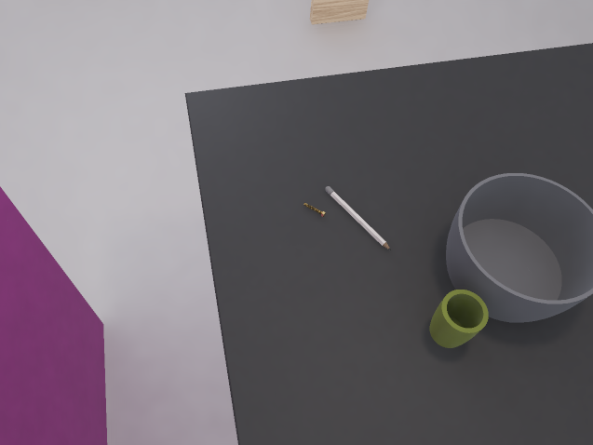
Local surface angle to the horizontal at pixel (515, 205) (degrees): 80
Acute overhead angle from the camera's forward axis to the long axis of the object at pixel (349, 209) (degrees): 45
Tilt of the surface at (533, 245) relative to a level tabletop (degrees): 0
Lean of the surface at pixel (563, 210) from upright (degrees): 4
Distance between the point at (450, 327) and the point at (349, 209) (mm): 195
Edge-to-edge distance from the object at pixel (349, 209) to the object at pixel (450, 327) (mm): 91
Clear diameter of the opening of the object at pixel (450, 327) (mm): 37
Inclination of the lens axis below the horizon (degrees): 58
